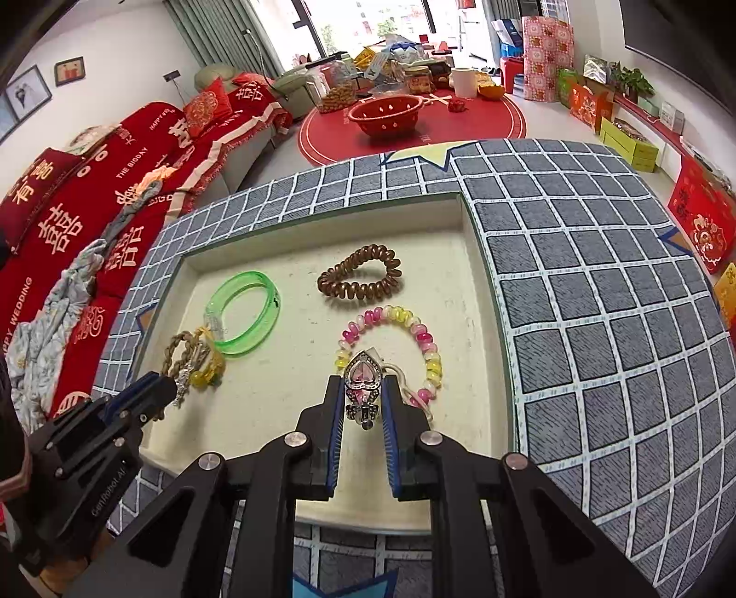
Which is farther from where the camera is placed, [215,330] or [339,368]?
[215,330]

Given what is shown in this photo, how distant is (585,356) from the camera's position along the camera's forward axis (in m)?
0.135

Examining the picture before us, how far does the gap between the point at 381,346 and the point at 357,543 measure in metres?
0.124

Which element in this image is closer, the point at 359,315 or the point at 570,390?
the point at 570,390

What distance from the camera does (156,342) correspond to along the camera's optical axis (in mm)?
227

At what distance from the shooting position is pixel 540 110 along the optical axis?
4.355 ft

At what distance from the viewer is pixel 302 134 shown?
76.3 cm

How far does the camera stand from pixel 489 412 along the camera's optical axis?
5.47 inches

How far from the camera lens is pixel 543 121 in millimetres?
1240

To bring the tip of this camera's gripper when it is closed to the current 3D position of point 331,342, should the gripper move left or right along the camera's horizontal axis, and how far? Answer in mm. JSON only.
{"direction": "left", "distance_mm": 21}

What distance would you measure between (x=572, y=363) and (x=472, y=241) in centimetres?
10.4

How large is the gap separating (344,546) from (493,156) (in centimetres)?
37.4

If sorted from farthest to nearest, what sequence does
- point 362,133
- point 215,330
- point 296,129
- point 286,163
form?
point 296,129, point 286,163, point 362,133, point 215,330

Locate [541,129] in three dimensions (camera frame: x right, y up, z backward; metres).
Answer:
(1.117, 1.139, -1.192)

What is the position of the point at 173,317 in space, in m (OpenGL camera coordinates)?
(-0.196, -0.003, -0.252)

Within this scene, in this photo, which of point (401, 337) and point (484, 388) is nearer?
point (484, 388)

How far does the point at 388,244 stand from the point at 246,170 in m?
1.624

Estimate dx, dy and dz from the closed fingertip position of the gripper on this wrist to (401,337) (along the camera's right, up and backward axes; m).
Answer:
(0.025, 0.022, -0.049)

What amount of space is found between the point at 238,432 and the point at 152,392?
0.067 metres

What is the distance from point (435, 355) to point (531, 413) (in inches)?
2.68

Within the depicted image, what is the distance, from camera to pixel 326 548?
123mm

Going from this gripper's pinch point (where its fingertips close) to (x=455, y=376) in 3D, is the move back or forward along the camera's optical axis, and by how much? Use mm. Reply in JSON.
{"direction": "forward", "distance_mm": 28}

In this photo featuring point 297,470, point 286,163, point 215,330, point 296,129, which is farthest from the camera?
point 296,129

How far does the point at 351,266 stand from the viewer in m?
0.207

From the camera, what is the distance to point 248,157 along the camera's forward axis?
4.715 feet

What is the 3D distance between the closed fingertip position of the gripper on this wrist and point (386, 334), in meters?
0.061

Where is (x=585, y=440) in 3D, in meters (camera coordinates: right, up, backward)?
(0.129, -0.072, -0.111)
